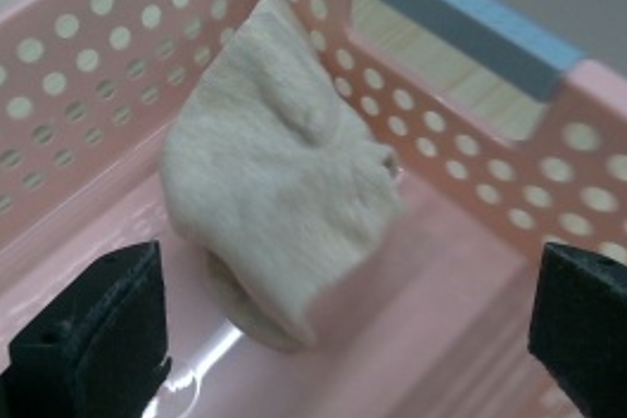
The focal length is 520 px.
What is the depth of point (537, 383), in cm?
18.4
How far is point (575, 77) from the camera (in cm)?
14.0
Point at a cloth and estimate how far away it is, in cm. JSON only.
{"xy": [276, 179], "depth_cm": 16.7}
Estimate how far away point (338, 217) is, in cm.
16.9
